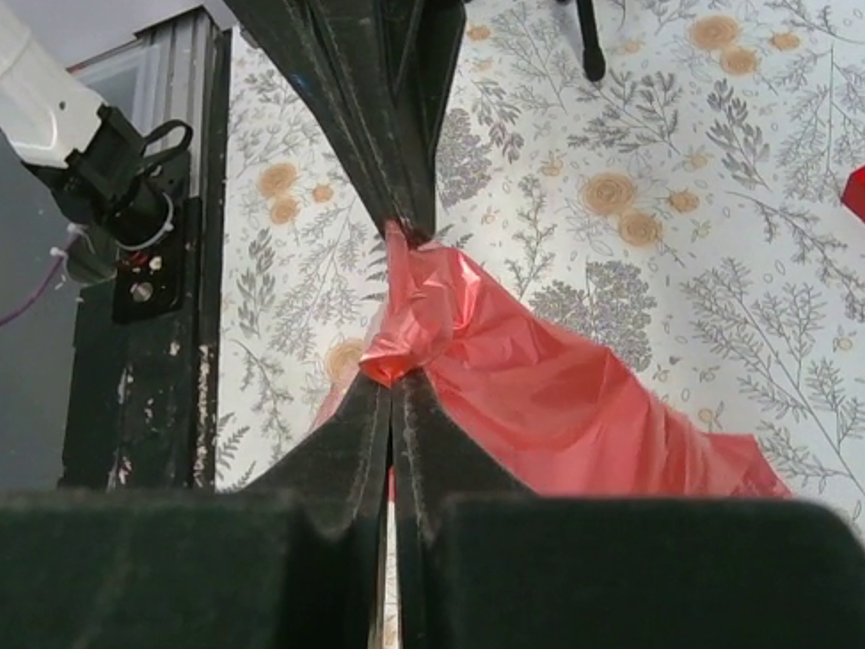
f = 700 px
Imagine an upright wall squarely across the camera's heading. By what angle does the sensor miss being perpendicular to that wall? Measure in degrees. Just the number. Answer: 31
